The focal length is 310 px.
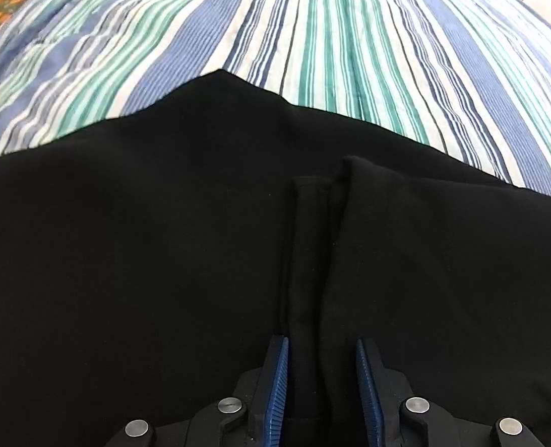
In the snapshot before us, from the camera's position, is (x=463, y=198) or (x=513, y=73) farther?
(x=513, y=73)

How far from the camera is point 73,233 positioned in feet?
0.447

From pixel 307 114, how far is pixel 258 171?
0.153ft

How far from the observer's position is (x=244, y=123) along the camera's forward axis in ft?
0.559

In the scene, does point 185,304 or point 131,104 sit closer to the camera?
point 185,304

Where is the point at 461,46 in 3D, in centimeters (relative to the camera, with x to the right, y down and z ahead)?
(21.1, -22.7, 28.5)

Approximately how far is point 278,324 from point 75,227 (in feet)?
0.374

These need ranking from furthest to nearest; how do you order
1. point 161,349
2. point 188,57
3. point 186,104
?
point 188,57 > point 186,104 > point 161,349

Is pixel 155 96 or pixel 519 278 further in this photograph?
pixel 155 96

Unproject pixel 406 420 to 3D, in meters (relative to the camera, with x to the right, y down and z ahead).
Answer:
(0.033, 0.050, 0.063)

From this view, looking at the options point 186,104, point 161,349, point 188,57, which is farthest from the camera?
point 188,57

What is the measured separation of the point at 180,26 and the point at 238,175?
242mm

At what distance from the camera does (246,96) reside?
0.177m

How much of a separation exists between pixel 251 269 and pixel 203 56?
21.2 centimetres

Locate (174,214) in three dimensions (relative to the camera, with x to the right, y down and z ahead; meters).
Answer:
(-0.049, -0.005, 0.145)

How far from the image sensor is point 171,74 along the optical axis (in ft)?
0.762

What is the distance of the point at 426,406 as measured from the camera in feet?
0.211

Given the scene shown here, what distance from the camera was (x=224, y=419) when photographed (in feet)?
0.227

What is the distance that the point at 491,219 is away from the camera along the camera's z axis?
134 millimetres

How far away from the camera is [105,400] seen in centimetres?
10.3

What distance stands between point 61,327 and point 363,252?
143mm

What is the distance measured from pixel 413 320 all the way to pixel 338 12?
342mm

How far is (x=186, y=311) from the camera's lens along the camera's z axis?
0.416ft
